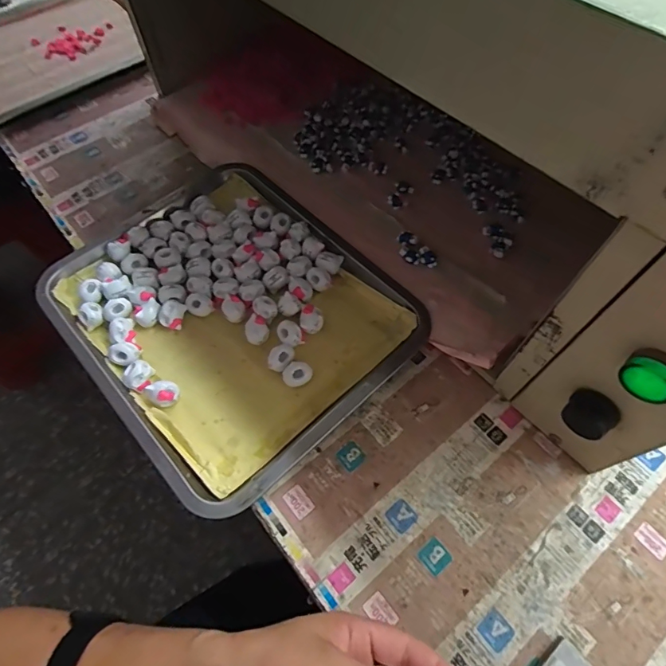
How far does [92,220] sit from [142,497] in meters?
0.74

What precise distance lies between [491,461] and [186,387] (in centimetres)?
26.8

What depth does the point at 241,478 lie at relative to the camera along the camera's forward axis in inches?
14.02

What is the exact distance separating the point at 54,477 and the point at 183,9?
3.376 feet

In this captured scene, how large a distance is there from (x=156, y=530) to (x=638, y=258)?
1068mm

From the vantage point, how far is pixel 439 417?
383mm

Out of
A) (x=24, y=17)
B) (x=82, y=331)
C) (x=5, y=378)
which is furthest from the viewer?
(x=5, y=378)

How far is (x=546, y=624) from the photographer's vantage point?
312 mm

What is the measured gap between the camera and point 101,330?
0.43 metres

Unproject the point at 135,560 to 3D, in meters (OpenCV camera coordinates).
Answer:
(-0.437, 0.504, 0.986)

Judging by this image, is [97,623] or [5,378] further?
[5,378]

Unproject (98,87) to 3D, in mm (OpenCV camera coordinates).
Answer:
(-344, -361, 653)

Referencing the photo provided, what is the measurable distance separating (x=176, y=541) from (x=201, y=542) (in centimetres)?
5.6

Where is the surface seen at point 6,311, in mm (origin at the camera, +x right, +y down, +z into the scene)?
(-906, -59, 1235)

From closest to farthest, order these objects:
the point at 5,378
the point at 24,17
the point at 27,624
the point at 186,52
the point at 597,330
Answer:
the point at 597,330 → the point at 27,624 → the point at 186,52 → the point at 24,17 → the point at 5,378

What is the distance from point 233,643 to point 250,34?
0.62 metres

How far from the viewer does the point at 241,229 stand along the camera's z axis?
18.34 inches

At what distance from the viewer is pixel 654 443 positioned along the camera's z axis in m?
0.28

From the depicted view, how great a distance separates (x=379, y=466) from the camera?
36.4 cm

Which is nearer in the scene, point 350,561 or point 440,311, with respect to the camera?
point 350,561

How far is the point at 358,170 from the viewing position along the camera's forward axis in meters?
0.51

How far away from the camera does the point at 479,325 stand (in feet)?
1.33
